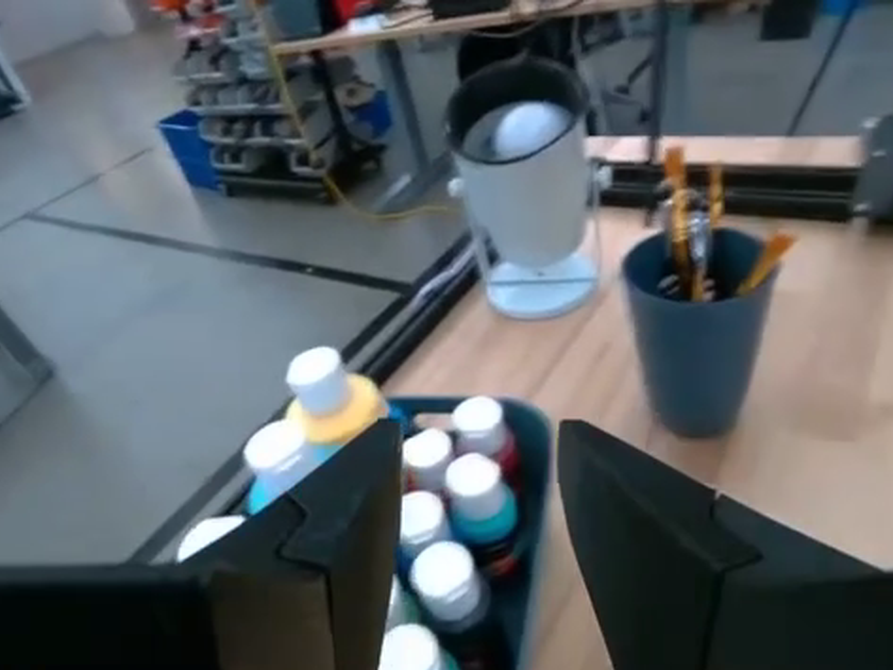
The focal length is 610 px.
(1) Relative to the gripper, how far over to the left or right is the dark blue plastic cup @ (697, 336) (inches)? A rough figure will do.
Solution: 6 to the right
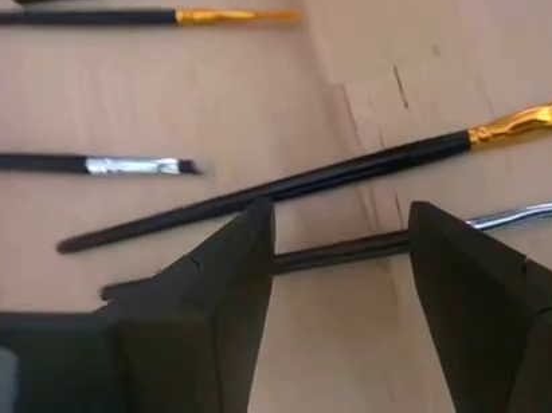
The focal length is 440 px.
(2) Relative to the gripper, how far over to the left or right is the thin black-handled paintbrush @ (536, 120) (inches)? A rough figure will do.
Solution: 2 to the right
